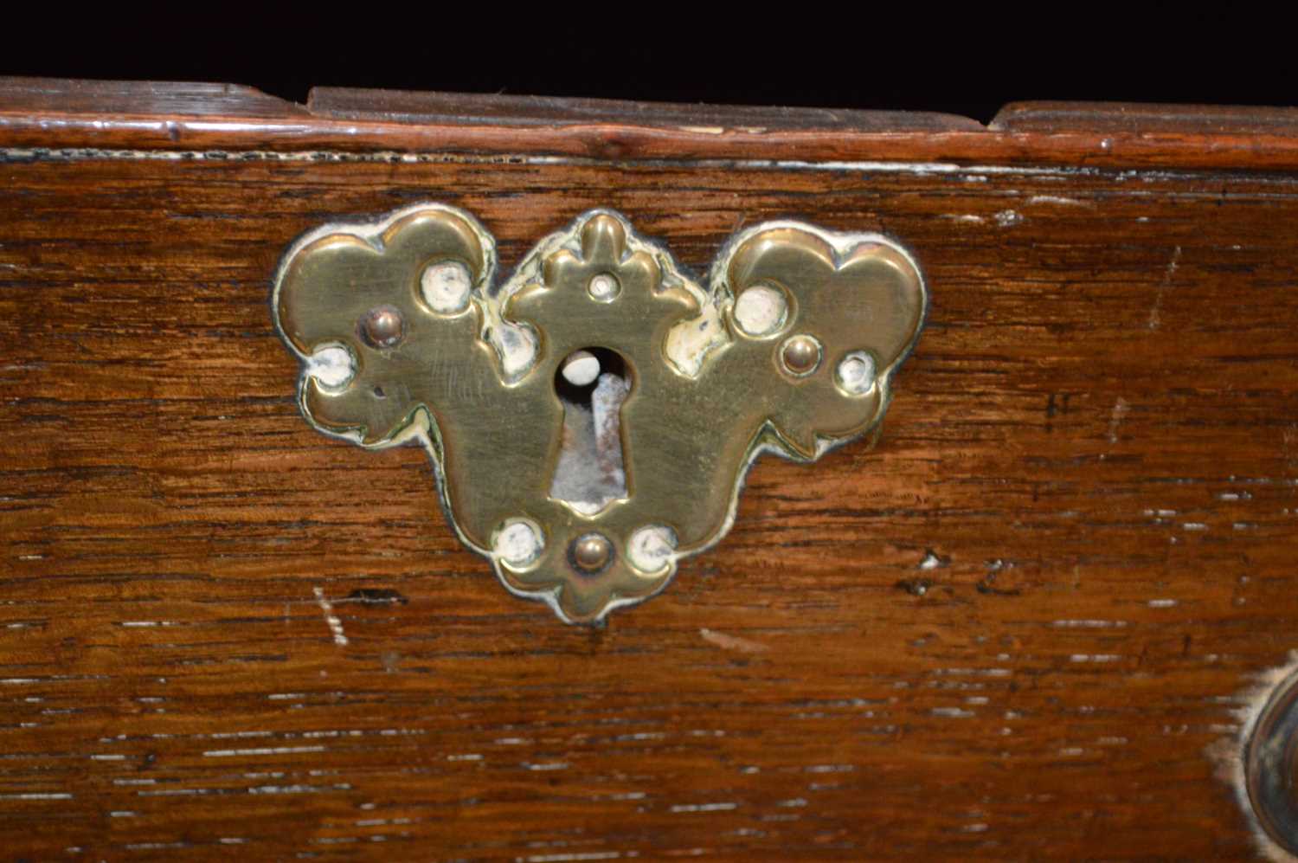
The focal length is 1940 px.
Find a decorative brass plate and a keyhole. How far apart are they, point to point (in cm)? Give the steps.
Decorative brass plate: at (596, 381), depth ≈ 22.7 cm
Keyhole: at (591, 430), depth ≈ 22.7 cm
Difference across the image ≈ 0.6 cm
Depth difference = 22.7 − 22.7 = 0.0 cm
Distance = √(difference across the image² + depth difference²) = √(0.6² + 0.0²) = 0.6 cm
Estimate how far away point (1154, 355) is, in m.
0.227
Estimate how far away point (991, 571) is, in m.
0.238
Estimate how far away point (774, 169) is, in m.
0.212
